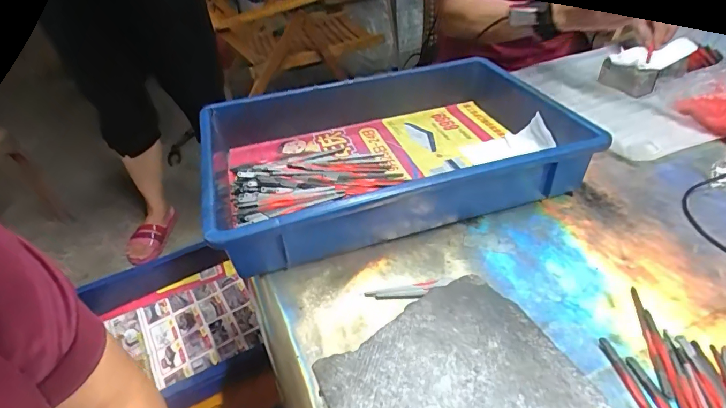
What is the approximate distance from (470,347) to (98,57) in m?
1.283

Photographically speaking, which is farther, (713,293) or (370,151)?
(370,151)

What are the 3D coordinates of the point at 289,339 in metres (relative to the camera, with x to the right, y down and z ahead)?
(-0.065, 0.121, 0.375)

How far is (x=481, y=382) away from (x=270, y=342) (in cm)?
21.8

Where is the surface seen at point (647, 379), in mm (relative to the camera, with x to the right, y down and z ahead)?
(211, 130, 311)

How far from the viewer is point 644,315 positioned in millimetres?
348

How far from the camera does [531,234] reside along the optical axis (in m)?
0.442

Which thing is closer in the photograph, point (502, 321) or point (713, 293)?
point (502, 321)

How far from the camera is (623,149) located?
53.3cm

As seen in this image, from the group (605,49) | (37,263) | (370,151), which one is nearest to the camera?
(37,263)

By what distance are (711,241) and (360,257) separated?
35.2 cm

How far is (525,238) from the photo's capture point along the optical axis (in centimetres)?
43.9

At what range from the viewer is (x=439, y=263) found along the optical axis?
0.419 m

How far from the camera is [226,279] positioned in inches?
31.59

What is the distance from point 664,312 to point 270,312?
355 millimetres

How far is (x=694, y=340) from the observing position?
13.09 inches

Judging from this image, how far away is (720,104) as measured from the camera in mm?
548

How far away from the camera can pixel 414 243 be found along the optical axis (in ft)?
1.460

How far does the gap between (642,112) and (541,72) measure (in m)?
0.188

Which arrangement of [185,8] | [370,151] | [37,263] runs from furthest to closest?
[185,8], [370,151], [37,263]

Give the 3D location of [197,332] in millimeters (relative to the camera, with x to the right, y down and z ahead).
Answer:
(-282, 219, 716)

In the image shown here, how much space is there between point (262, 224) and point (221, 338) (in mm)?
420

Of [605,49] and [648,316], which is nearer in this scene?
[648,316]
